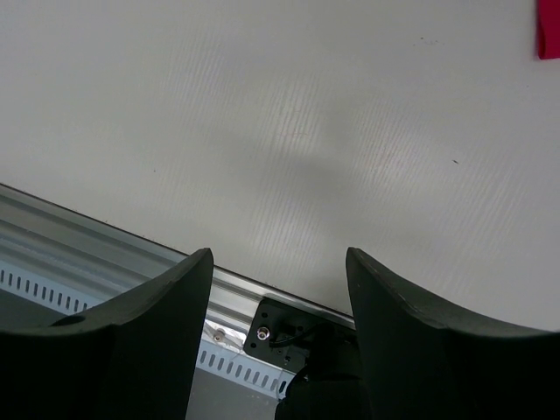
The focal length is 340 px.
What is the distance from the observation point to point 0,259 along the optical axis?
15.76 inches

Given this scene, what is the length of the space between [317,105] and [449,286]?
21.9 cm

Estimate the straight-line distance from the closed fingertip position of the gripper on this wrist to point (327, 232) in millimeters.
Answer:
198

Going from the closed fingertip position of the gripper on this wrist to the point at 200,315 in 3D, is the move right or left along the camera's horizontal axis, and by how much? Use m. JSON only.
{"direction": "left", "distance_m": 0.029}

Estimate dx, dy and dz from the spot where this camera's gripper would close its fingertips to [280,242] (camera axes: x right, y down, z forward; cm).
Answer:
(0.1, 1.1, 20.1)

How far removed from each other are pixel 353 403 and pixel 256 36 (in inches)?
12.24

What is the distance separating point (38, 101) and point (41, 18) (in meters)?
0.079

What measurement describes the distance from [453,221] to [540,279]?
0.101 meters

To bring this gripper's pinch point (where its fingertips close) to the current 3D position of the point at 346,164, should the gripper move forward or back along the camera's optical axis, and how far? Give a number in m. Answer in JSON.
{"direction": "forward", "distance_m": 0.174}

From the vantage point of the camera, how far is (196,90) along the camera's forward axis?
326 millimetres

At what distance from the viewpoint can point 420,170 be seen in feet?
1.034

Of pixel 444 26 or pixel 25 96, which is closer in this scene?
pixel 444 26

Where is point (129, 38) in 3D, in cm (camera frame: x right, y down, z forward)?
(-14.4, -16.8, 32.3)

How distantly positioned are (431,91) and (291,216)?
17.0 cm

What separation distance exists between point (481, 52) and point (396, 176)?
0.123m

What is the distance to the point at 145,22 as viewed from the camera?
317 mm

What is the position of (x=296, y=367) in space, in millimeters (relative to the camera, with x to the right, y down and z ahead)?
(17, 169, 376)

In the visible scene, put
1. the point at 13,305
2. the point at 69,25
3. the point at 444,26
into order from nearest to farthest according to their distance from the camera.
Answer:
the point at 444,26, the point at 69,25, the point at 13,305

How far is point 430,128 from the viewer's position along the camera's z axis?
1.003 ft

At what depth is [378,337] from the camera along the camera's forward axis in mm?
103

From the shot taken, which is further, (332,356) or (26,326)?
(26,326)

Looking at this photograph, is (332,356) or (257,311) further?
(257,311)

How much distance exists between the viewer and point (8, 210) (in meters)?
0.384

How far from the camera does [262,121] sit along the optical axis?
0.324 metres

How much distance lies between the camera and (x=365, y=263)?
121 millimetres

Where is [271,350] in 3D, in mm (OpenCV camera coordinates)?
(-10, 150, 376)

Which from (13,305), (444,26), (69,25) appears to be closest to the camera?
(444,26)
